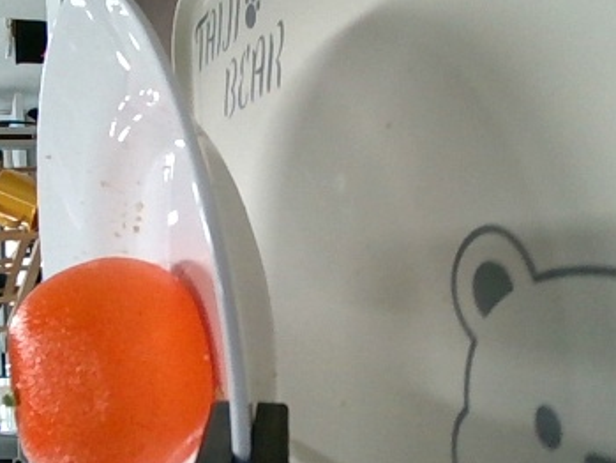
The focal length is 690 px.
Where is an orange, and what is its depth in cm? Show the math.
Position in the image: (110, 371)
Edge pixels: (12, 389), (212, 364)
Size in pixels = √((212 - 12)² + (389 - 364)²) = 202 px
True size ≈ 5.8 cm
Depth = focal length · true size / size in pixels = 690 · 5.8 / 202 = 19.8 cm
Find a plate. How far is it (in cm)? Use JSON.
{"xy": [136, 159], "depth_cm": 24.3}
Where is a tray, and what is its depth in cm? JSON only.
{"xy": [578, 124], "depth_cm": 15.4}
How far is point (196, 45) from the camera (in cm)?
41.3
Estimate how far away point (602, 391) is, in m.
0.150
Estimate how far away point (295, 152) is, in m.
0.289
